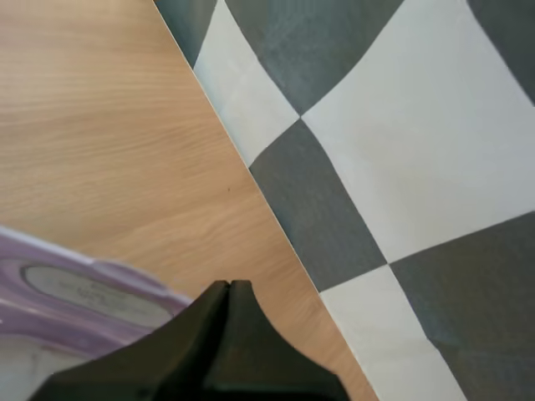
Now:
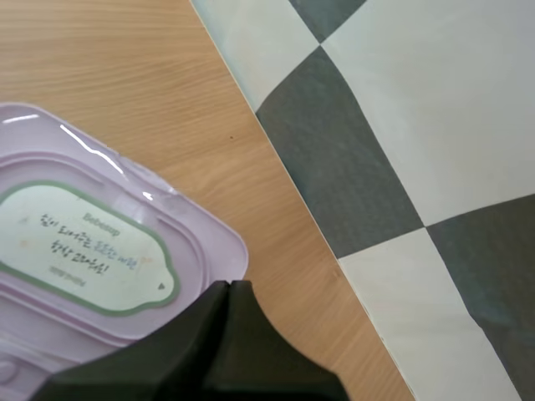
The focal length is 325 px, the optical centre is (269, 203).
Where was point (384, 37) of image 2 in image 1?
[348, 115]
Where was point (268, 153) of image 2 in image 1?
[259, 201]
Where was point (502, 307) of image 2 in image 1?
[450, 330]
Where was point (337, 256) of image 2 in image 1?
[318, 290]
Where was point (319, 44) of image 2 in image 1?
[300, 117]
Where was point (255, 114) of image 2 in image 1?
[248, 169]
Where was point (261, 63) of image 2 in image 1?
[253, 128]
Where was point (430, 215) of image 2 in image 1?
[391, 254]
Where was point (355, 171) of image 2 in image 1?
[331, 217]
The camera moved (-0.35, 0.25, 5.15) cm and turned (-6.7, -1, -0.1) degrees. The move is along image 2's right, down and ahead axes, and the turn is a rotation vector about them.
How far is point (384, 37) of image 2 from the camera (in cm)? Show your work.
Same point in image 1: (348, 115)
Lens distortion: small
Corrected for the turn = (348, 115) rotated by (6.7, 1, 0.1) degrees = (358, 72)
Shift in y = 72 - 37 = 35 px
Pixels from centre = 72 - 203 = -131 px
Depth = (focal length × move down - pixels from centre × move ahead) / shift = (325 × 0.25 - (-131) × 5.15) / 35 = (81.25 - (-674.65)) / 35 = 755.9 / 35 = 21.6 cm
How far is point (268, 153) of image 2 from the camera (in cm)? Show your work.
Same point in image 1: (259, 201)
Lens distortion: small
Corrected for the turn = (259, 201) rotated by (6.7, 1, 0.1) degrees = (265, 163)
Shift in y = 163 - 153 = 10 px
Pixels from centre = 163 - 203 = -40 px
Depth = (focal length × move down - pixels from centre × move ahead) / shift = (325 × 0.25 - (-40) × 5.15) / 10 = (81.25 - (-206)) / 10 = 287.25 / 10 = 28.7 cm
